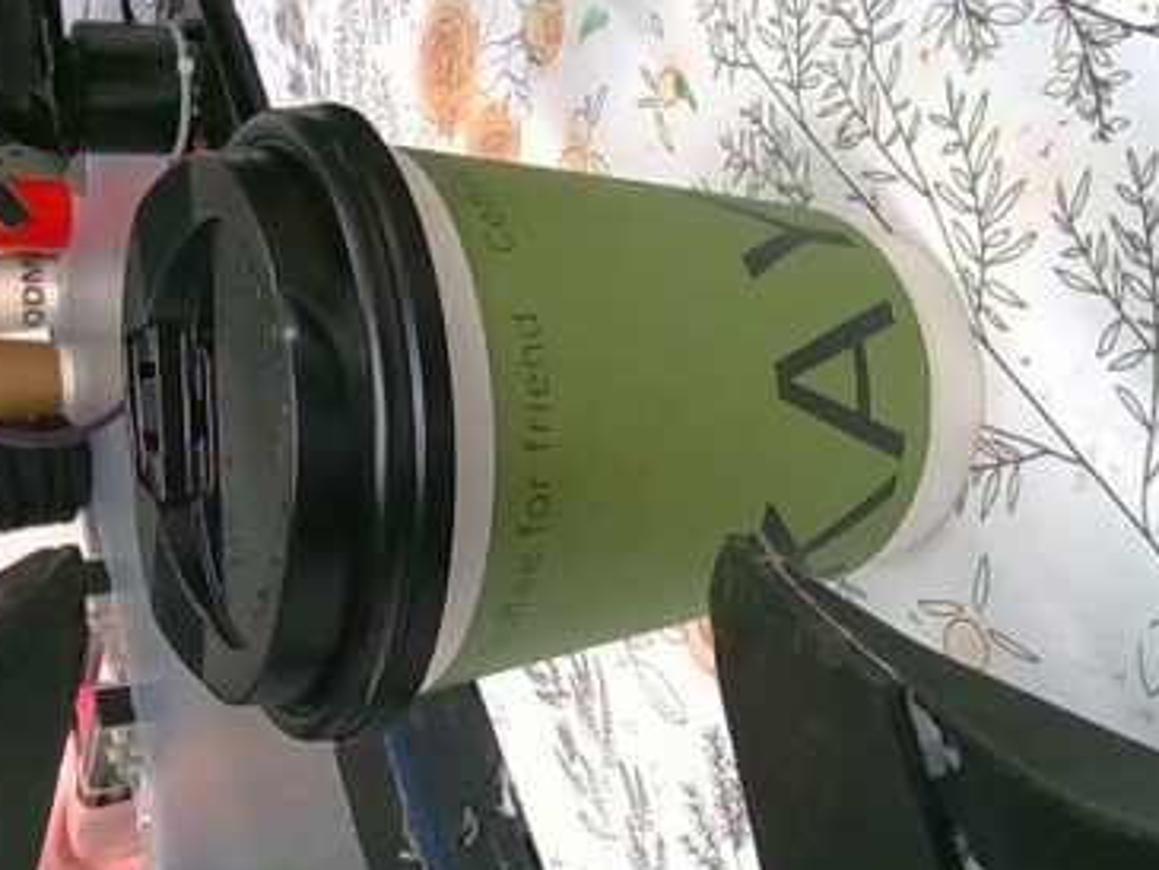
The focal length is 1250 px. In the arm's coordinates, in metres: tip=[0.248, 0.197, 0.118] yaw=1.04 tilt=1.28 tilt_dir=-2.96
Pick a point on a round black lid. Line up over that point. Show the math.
Round black lid: pixel (287, 334)
Spot straight below the gripper: (399, 574)
Error right in the picture ≈ -0.002 m
Error up in the picture ≈ 0.029 m
Picture right, in the arm's axes = (cos(yaw), sin(yaw)) = (cos(1.04), sin(1.04)) = (0.506, 0.862)
Picture up, in the arm's axes = (-sin(yaw), cos(yaw)) = (-0.862, 0.506)
Move = error right × picture right + error up × picture up = -0.002 × (0.506, 0.862) + 0.029 × (-0.862, 0.506) = (-0.026, 0.013) m
New position = tip + move = (0.248, 0.197) + (-0.026, 0.013) = (0.222, 0.210) m
Distance to move = √((-0.026)² + 0.013²) = 0.029 m
Already lined up (within 0.02 m)? 0.029 ≥ 0.02, so no
